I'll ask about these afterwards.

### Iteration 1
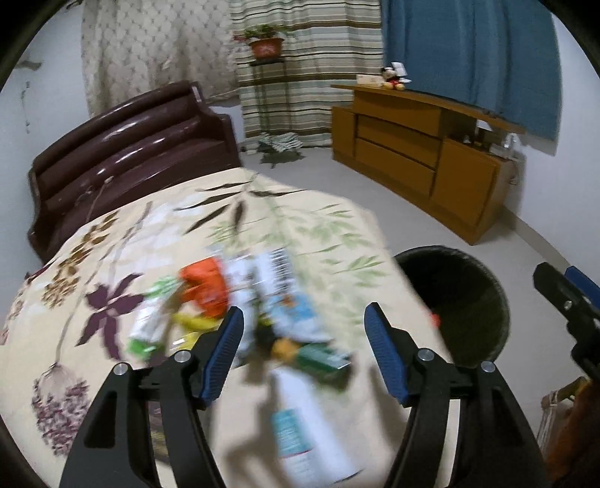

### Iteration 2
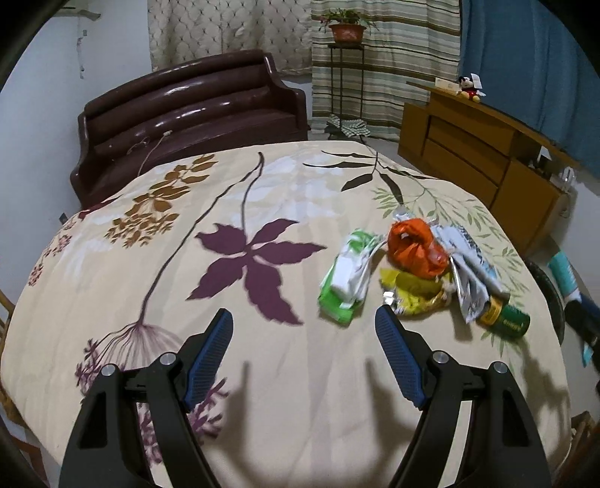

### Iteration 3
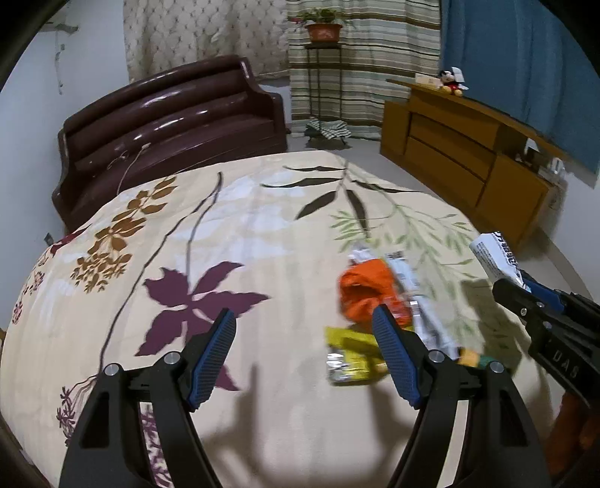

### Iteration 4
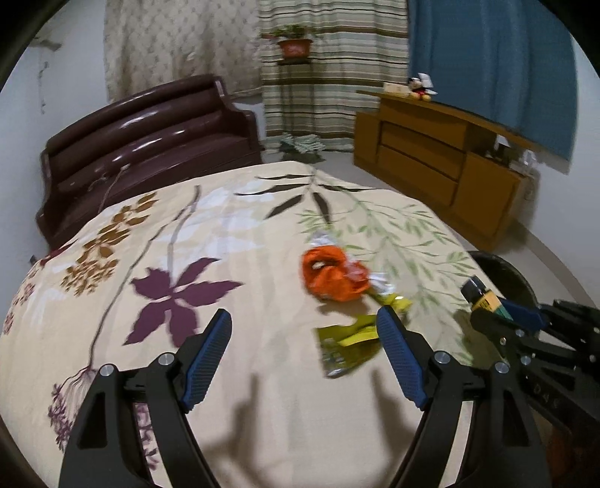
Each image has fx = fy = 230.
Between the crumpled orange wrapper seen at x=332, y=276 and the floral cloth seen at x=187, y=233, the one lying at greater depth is the floral cloth.
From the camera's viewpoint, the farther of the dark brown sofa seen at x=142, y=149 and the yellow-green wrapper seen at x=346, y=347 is the dark brown sofa.
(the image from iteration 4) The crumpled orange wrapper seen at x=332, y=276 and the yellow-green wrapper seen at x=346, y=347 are 5 centimeters apart.
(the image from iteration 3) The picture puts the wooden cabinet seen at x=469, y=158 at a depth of 96 centimeters.
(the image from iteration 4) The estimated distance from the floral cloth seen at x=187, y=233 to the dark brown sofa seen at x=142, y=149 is 183 centimeters.
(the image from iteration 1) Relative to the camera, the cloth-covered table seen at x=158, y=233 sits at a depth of 30 centimeters.
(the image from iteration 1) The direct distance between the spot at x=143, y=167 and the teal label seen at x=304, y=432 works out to 198 centimeters.
